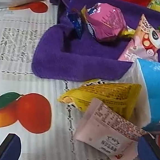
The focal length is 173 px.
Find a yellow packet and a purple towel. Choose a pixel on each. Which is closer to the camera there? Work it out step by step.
Yellow packet: at (105, 94), depth: about 17.6 cm
Purple towel: at (77, 61), depth: about 21.0 cm
Comparison: 17.6 < 21.0
Closer: yellow packet
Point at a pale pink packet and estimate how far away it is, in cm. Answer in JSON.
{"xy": [107, 134], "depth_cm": 17.1}
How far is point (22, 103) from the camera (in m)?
0.199
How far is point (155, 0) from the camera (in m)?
0.378
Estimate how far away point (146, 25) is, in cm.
24.4
